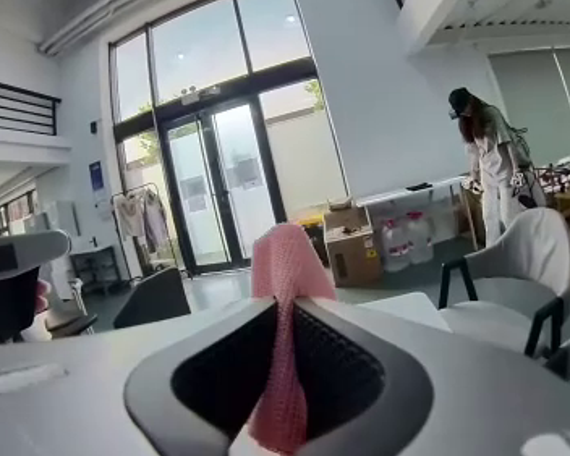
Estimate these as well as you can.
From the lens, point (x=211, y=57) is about 285.0 centimetres away.
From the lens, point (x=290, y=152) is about 299.0 centimetres away.
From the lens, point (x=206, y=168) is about 319.9 centimetres away.
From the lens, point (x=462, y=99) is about 138.1 centimetres away.
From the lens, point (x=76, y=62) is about 286.7 centimetres away.
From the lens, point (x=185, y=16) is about 275.9 centimetres away.
